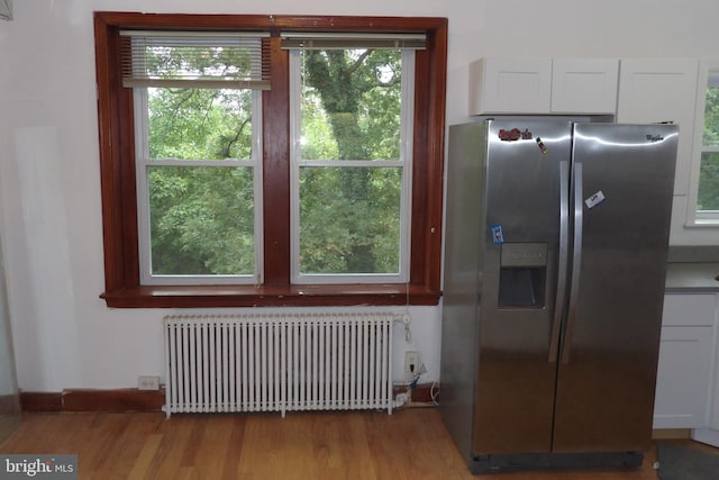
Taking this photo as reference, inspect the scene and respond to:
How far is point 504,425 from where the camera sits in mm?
2750

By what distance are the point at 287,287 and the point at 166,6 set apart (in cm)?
169

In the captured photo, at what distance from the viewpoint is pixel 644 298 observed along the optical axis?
2697 mm

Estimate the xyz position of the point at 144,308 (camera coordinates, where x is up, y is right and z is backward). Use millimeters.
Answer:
(-395, -1240, -3289)

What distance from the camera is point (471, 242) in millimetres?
2775

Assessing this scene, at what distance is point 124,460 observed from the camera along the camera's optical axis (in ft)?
9.36

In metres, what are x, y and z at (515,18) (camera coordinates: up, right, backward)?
(1.23, 0.87, -3.17)

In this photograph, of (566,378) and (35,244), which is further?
(35,244)

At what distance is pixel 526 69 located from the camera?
9.56 ft

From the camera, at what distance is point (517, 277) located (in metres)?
2.72

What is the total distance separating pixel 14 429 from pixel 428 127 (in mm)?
2862

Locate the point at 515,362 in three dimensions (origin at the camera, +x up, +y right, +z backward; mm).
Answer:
(-581, 739, -2709)

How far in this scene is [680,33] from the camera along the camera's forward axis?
3223mm

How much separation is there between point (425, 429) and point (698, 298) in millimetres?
1588

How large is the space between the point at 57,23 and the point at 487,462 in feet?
10.4

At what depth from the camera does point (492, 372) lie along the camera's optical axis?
272cm

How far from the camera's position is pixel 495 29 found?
318cm

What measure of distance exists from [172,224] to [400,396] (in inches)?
66.9

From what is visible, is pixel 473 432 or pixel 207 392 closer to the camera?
pixel 473 432

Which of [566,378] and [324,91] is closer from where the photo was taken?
[566,378]

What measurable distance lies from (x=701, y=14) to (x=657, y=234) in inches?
57.8
